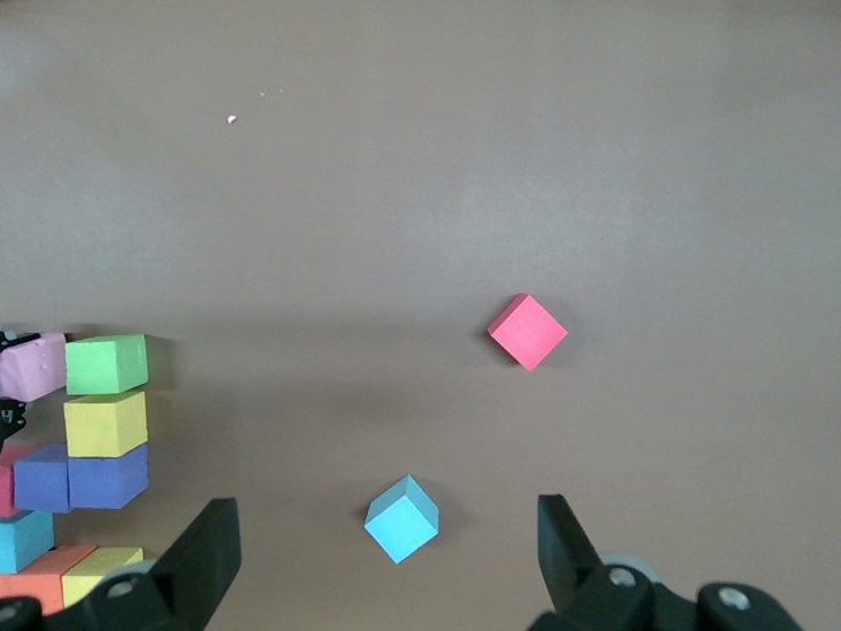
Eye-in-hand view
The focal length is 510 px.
If someone slid the red block at (40, 581) over to the yellow block at (107, 423), would it travel up or down in the frame? up
For a robot that picked up the yellow block at (107, 423), which way would it carry it to reach the light blue block at (401, 522), left or right in the frame? right
In the picture, would the red block at (40, 581) be moved right or left to get to the light blue block at (401, 522)? right
To reach the green block at (103, 364), does the light blue block at (401, 522) need to go left or right, judging by the image? left
